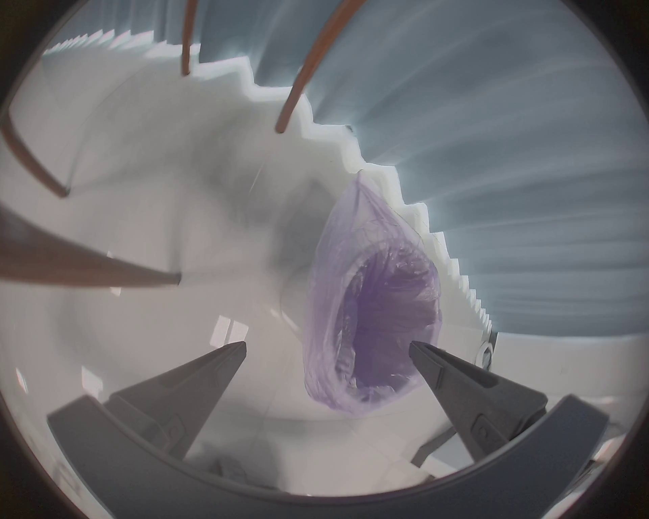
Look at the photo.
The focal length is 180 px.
between the spot at pixel (183, 192) and the spot at pixel (446, 152) which is further from camera
Reply in plain English. Farther: the spot at pixel (446, 152)
I need to know which is nearer the camera, the spot at pixel (364, 148) or the spot at pixel (286, 295). Reply in plain English. The spot at pixel (286, 295) is nearer.
the depth at the spot at pixel (342, 119), in mm? Reply in plain English. Depth: 425 millimetres.
Please verify whether the lens is less than 300 millimetres from the spot at pixel (450, 158). Yes or no? No
How far off is the spot at pixel (289, 244) from whoever took this picture, in mm? Reply in plain English. Approximately 396 millimetres.
Please compute the straight-line distance between the spot at pixel (364, 148) and the spot at pixel (183, 192). Answer in mm. Reply in plain English. About 486 millimetres.
